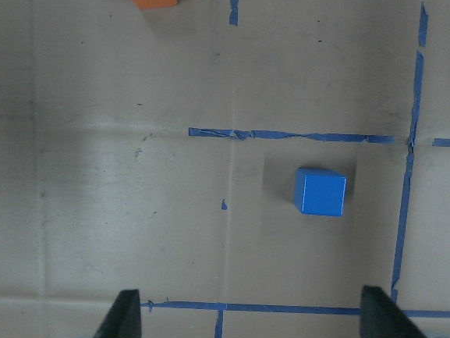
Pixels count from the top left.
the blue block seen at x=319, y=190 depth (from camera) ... 16.9 inches
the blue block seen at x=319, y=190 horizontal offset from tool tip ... 4.0 inches to the right
